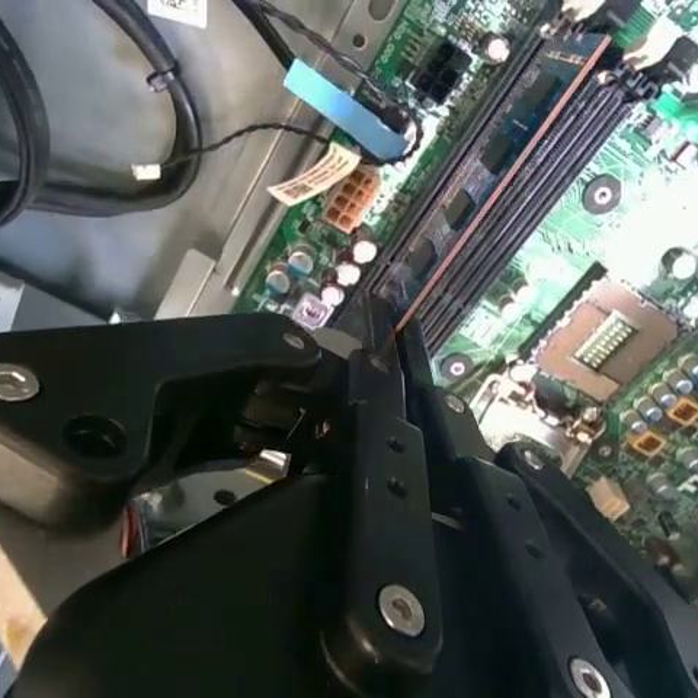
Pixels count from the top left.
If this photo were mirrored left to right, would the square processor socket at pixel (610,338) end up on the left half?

yes

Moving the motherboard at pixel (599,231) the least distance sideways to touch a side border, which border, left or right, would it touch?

right

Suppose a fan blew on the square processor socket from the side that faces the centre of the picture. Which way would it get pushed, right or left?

right

